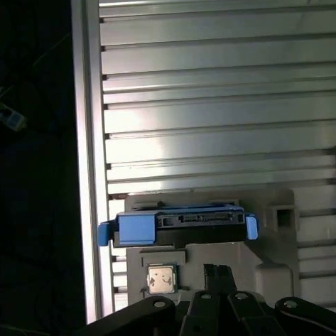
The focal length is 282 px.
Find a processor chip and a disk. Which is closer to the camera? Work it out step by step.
Processor chip: at (161, 279), depth ≈ 33.9 cm
Disk: at (180, 225), depth ≈ 21.0 cm
Comparison: 21.0 < 33.9
Answer: disk
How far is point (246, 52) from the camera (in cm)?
37.6
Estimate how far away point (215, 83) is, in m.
0.373
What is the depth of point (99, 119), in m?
0.367
